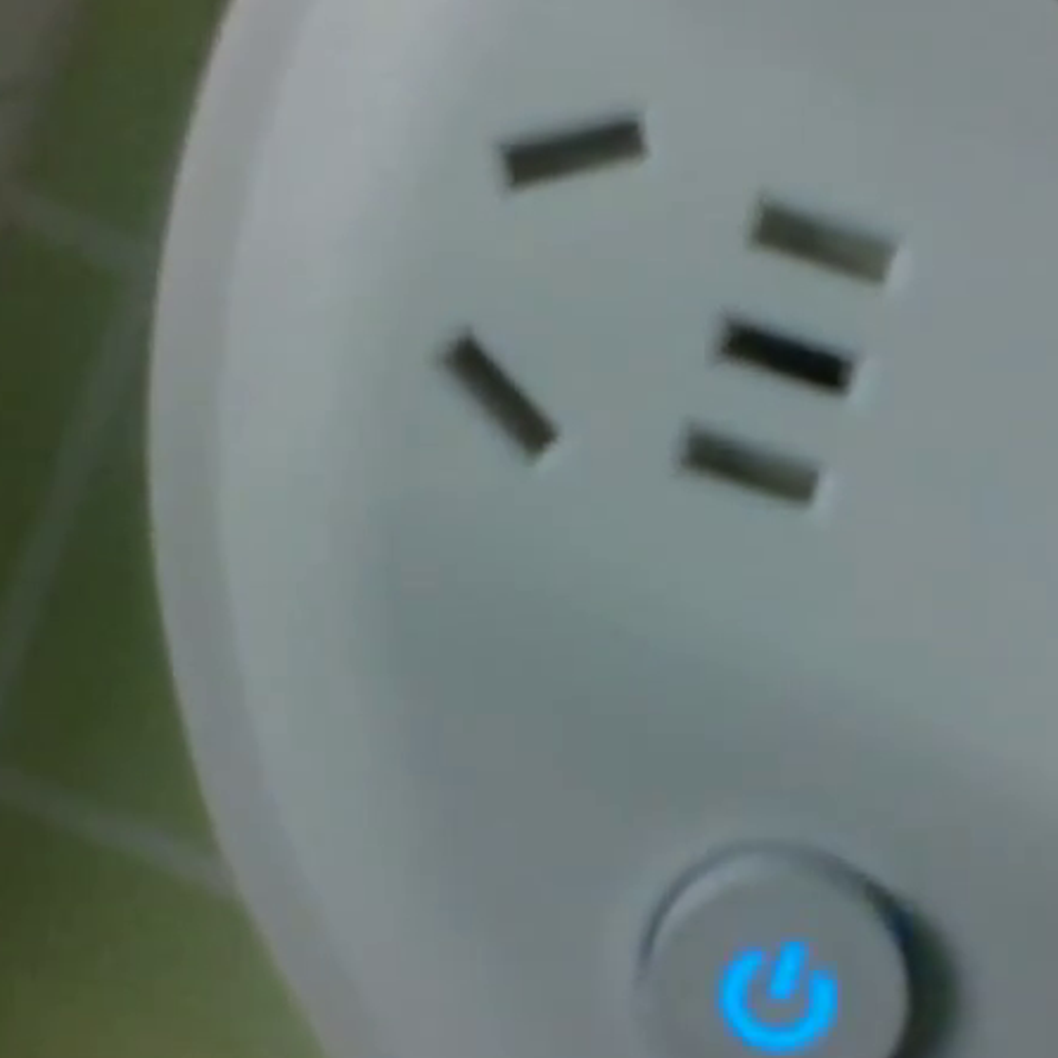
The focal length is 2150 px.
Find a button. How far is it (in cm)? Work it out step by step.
Pixel: (776, 964)
Opposite edges: (639, 980), (907, 980)
Size in pixels = 907 - 639 = 268 px
Physical size ≈ 1.5 cm
Distance from the camera = focal length · physical size / size in pixels = 2150 · 1.5 / 268 = 12.0 cm
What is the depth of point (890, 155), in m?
0.11
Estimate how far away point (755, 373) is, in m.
0.12
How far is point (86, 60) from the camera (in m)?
0.14
